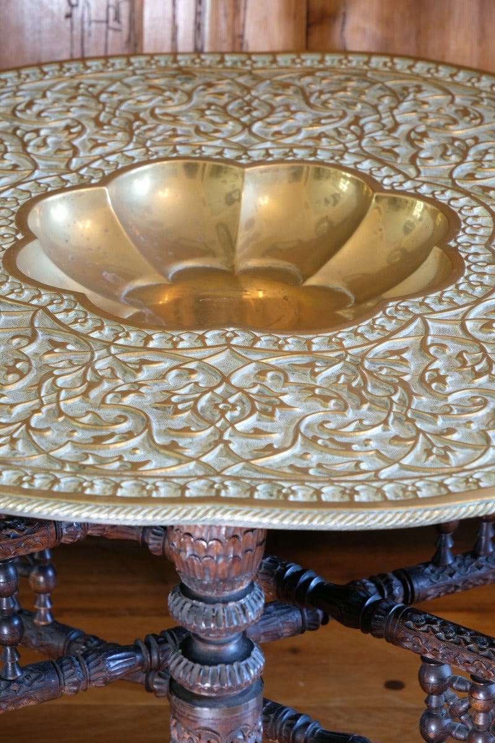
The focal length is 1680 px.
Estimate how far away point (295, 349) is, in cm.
92.6
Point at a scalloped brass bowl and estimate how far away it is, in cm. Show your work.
Location: (235, 245)
Endpoints: (25, 245), (446, 254)
Apparent size = √((446 - 25)² + (254 - 245)²) = 421 px
Physical size ≈ 28.1 cm
Depth = focal length · physical size / apparent size = 1680 · 28.1 / 421 = 112.1 cm
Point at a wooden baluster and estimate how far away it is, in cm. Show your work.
Location: (42, 586)
Endpoints: (42, 550), (43, 624)
Apparent size = √((43 - 42)² + (624 - 550)²) = 74 px
Physical size ≈ 5.3 cm
Depth = focal length · physical size / apparent size = 1680 · 5.3 / 74 = 120.3 cm
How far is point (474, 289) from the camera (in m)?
0.98
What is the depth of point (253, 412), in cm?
87.5
